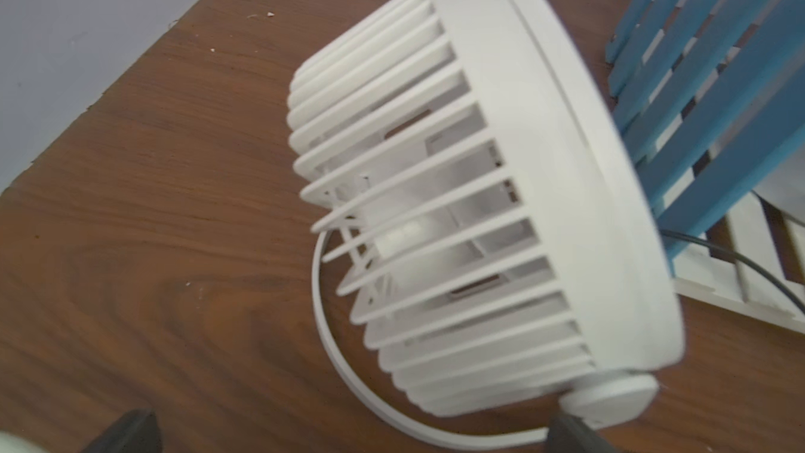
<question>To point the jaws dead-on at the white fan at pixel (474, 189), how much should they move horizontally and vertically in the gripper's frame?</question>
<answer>1.2 in to the right and 1.6 in up</answer>
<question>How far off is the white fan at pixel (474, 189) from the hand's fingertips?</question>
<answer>2.3 in</answer>
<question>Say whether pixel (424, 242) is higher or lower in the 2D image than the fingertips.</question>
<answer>higher</answer>
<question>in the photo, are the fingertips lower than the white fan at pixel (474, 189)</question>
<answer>yes</answer>
